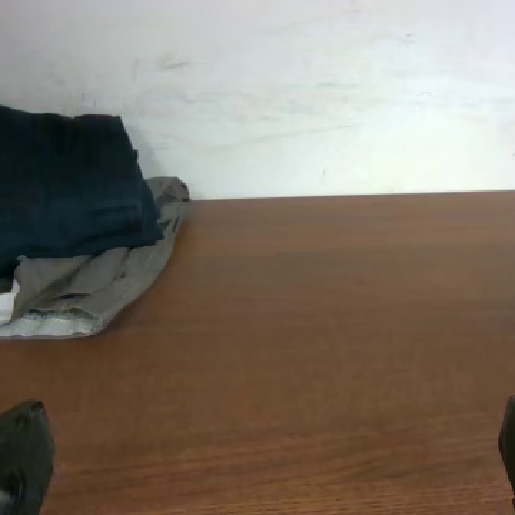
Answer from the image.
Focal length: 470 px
**How far does the black fabric at (x=16, y=185) sit to either side of the jaws? [millimeters] Use a full sentence.**
Laterally, the black fabric at (x=16, y=185) lies away from the gripper tips by 258 millimeters left.

**How far does the hand have to reach forward to get level with the black fabric at (x=16, y=185)? [millimeters] Use a full sentence.**
Ignoring sideways offset, the black fabric at (x=16, y=185) is ahead of the fingertips along the approach axis by 364 millimeters.

